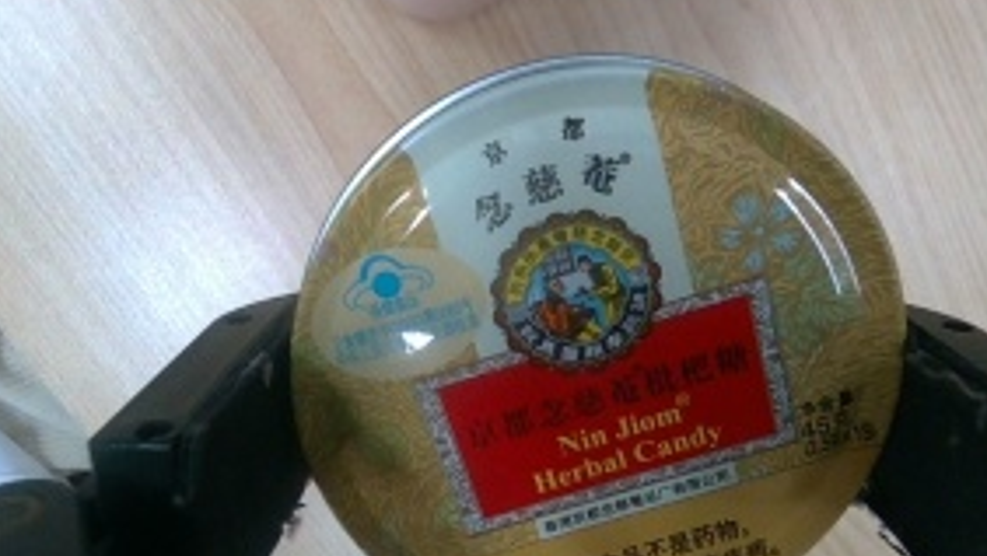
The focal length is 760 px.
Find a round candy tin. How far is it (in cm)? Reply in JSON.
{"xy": [596, 340], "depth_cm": 8.1}
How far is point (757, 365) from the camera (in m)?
0.083
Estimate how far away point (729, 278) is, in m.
0.080
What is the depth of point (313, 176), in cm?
24.0
